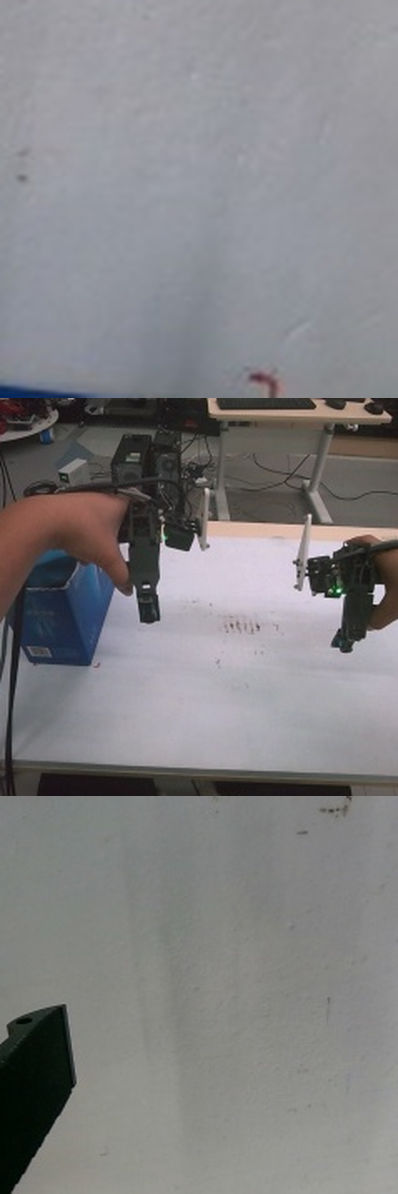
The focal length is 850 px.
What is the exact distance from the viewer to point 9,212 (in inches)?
9.57

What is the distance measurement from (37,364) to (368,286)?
0.330ft

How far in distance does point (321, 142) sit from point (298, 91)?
16mm

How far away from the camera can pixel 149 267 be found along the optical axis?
246 mm

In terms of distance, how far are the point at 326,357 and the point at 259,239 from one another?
0.04 meters

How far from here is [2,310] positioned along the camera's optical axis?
25.1cm

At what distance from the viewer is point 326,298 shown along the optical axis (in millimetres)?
248

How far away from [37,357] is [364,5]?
0.451 feet

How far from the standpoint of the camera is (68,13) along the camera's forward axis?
0.746ft

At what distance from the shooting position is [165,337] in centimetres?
25.2

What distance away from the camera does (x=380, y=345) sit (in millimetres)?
251

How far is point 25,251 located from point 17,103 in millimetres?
42

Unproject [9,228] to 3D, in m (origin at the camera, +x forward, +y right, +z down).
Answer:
(0.244, -0.052, 0.009)

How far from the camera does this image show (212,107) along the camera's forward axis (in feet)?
0.76

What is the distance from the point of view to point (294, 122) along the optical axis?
233mm

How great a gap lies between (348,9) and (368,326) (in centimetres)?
9.3

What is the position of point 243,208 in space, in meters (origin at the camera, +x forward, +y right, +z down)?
(0.241, 0.013, 0.003)

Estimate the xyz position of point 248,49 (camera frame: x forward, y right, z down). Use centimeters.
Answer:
(22.8, 1.4, -4.0)
